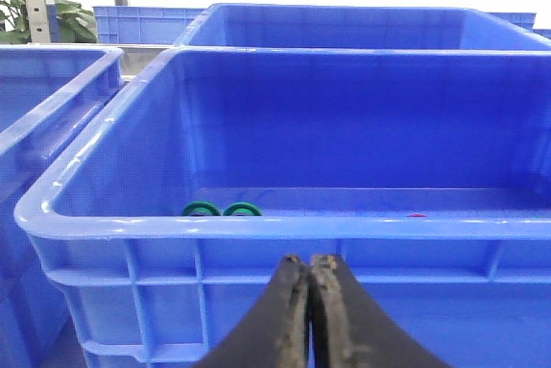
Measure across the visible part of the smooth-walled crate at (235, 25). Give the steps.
Real size ≈ 43.7 cm
Edge pixels: (190, 24), (527, 31)
Size in the image = √((527 - 190)² + (31 - 24)²) = 337 px
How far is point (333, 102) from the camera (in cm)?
49.6
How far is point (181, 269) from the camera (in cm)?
20.9
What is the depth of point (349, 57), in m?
0.47
